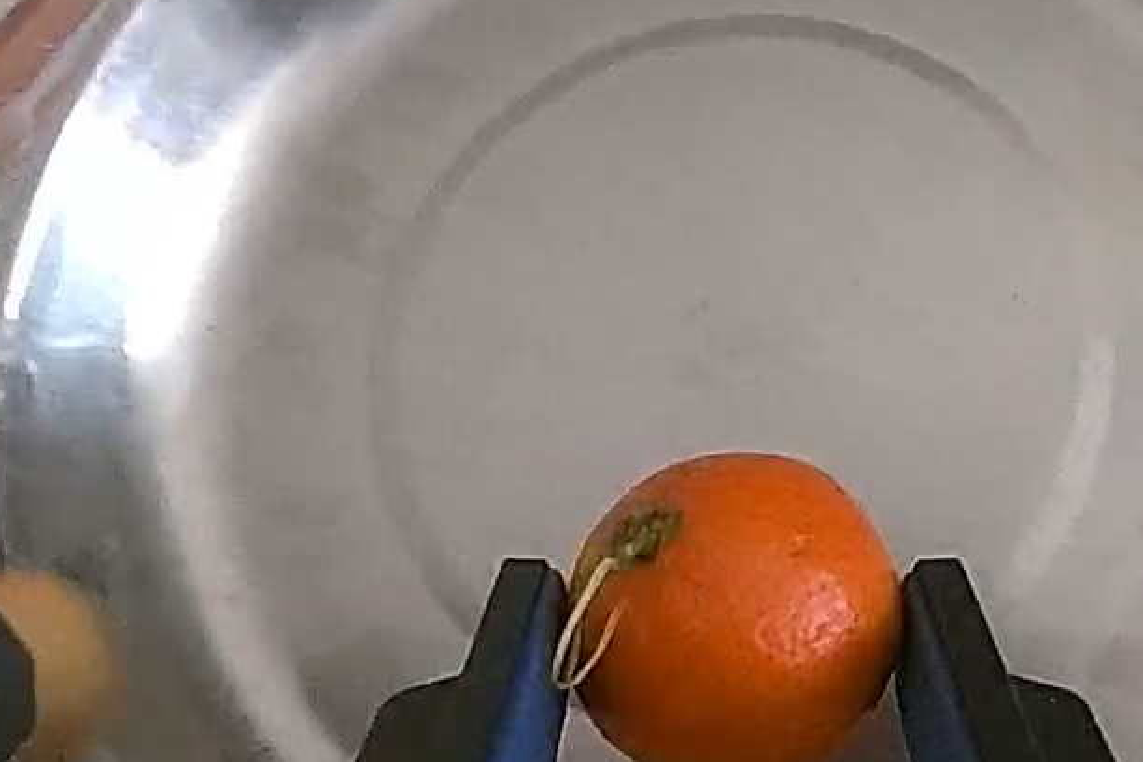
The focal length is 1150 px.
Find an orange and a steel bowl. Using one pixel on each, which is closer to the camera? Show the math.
Orange: at (729, 647), depth ≈ 10.4 cm
Steel bowl: at (895, 73), depth ≈ 18.1 cm
Depths: 10.4 < 18.1
Closer to the camera: orange
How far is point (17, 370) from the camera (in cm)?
15.8
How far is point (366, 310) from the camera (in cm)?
18.3
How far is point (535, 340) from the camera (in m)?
0.176
